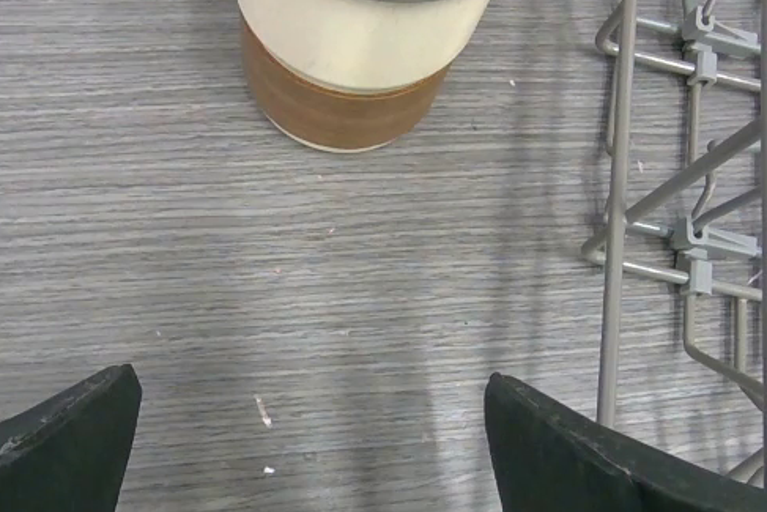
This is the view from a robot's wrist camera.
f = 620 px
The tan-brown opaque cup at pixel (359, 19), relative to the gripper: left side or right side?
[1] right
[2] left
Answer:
[1] right
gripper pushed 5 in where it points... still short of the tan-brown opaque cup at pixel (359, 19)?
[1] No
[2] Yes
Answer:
[1] No
